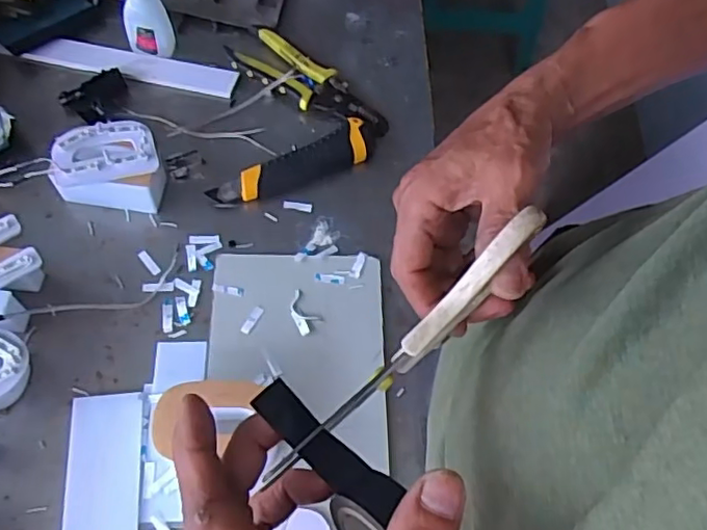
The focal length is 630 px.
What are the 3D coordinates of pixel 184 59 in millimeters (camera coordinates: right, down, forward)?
(-168, -205, 625)

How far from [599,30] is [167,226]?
37.1cm

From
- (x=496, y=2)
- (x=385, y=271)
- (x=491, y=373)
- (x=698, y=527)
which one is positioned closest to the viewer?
(x=698, y=527)

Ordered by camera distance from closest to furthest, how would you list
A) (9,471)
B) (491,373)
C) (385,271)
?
(491,373) → (9,471) → (385,271)

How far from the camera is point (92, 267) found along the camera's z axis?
526 mm

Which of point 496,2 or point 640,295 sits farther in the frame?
point 496,2

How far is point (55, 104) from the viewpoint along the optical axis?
1.931 ft

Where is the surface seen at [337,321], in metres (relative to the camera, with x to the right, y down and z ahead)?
(-0.013, 0.046, 0.514)

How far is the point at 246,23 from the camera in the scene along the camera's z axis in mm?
647

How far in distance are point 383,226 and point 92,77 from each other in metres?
0.32

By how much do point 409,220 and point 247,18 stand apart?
424 mm

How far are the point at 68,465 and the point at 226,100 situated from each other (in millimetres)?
355

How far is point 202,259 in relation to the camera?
533mm

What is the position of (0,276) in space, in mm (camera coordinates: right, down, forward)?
(-261, 9, 464)

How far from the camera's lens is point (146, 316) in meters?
0.51

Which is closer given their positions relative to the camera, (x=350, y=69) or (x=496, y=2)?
(x=350, y=69)

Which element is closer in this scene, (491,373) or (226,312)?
(491,373)

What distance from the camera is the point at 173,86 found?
0.61 metres

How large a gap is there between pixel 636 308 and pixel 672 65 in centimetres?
18.1

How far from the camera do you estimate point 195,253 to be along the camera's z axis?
0.54 metres

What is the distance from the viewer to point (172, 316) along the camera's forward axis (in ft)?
1.67

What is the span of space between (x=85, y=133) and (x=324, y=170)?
0.674 feet

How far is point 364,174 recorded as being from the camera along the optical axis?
0.59 m
